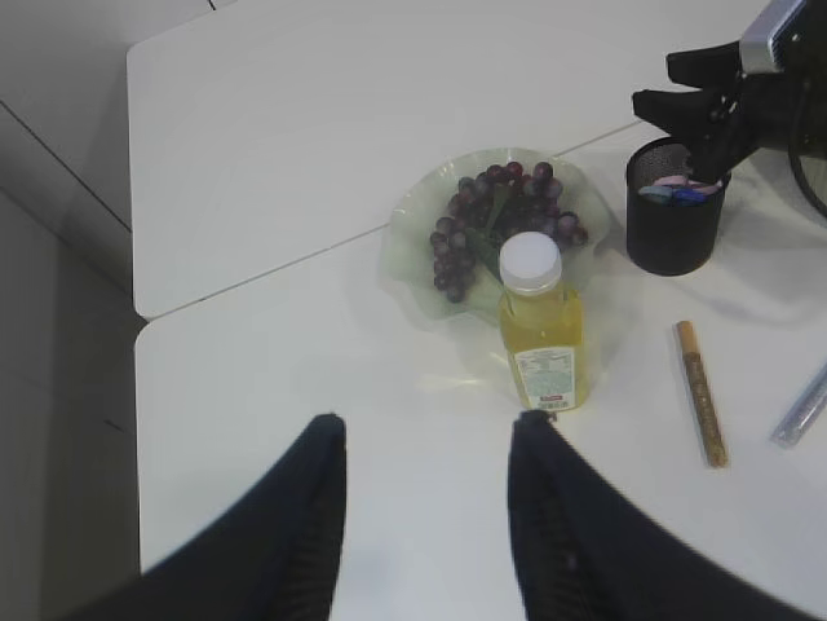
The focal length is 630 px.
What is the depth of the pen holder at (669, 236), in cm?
53.1
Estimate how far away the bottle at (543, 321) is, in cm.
45.3
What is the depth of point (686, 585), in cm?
6.7
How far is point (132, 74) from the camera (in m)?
1.045
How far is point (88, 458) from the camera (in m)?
1.144
